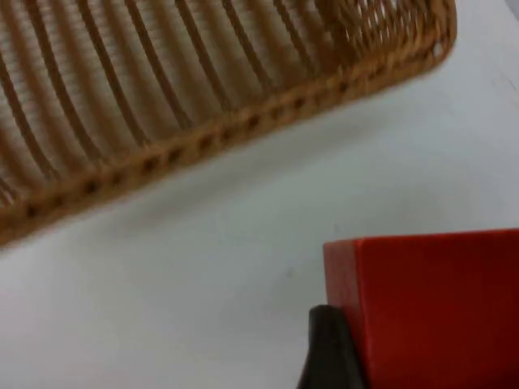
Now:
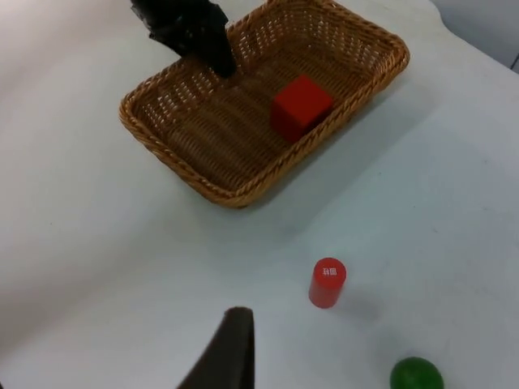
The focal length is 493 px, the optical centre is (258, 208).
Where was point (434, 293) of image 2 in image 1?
out of view
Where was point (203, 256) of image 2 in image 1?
[166, 354]
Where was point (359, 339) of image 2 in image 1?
out of view
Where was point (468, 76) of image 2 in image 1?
out of view
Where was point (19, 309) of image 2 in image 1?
out of view
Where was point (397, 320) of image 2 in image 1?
out of view
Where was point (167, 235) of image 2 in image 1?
[130, 305]
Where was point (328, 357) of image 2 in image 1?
out of view
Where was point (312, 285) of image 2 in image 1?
out of view
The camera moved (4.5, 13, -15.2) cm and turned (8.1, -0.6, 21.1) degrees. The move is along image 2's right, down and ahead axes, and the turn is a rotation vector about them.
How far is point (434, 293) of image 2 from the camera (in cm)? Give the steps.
Match in image 1: out of view, so can't triangulate
Estimated depth ≈ 48.7 cm
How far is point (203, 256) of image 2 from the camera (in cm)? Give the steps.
Match in image 1: (166, 354)
Lens distortion: small
With the camera's turn undone = (166, 354) rotated by (-8.1, 0.6, -21.1) degrees = (241, 456)
Shift in y = 456 − 256 = 200 px
Pixels from centre = 456 − 208 = 248 px
Depth = (focal length × move down − pixels from centre × move ahead) ÷ shift = (493 × 13 − 248 × (-15.2)) ÷ 200 = (6409 − (-3769.6)) ÷ 200 = 10178.6 ÷ 200 = 50.9 cm
